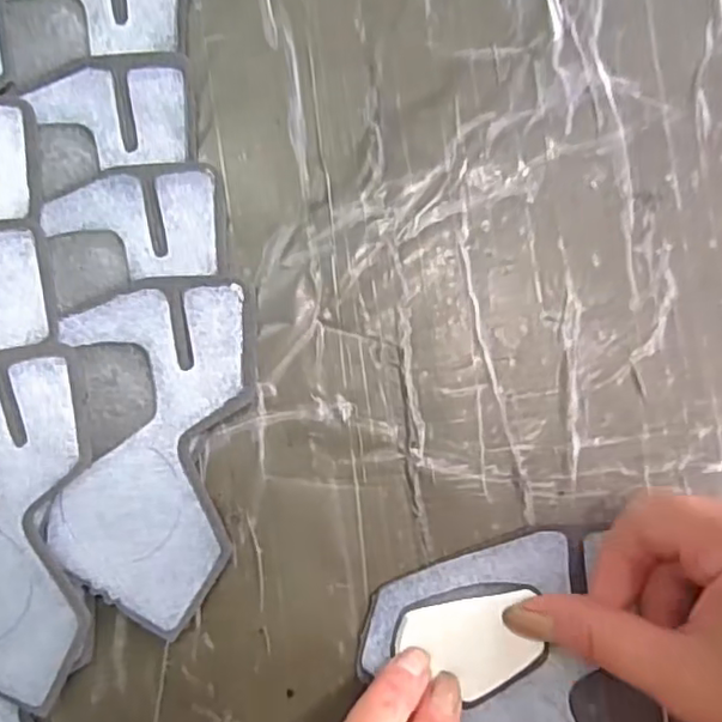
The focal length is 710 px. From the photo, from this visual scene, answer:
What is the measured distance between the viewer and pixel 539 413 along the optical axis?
28.3 cm

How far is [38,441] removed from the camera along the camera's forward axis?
9.93 inches

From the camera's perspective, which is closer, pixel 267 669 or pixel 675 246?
pixel 267 669

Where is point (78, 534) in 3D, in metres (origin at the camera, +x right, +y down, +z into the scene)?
(-0.109, 0.067, 0.257)

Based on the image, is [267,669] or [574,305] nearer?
[267,669]

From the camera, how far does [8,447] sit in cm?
25.2

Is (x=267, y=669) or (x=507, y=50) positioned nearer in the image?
(x=267, y=669)

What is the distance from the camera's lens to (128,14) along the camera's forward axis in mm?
280

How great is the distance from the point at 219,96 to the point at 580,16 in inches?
5.47

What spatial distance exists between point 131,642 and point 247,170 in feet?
0.622

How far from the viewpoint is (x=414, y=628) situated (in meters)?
0.267

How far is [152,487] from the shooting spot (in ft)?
0.860

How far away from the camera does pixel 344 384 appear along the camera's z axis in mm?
277

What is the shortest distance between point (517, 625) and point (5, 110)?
0.274m

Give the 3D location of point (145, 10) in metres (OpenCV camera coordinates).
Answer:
(-0.085, -0.135, 0.281)

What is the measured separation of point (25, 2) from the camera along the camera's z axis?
275 mm

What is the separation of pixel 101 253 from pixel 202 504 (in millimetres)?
105

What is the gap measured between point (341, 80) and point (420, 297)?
0.089 metres

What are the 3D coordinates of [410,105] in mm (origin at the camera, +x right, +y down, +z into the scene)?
(16, -96, 288)

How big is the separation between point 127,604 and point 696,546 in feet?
0.643

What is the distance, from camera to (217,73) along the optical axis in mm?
286
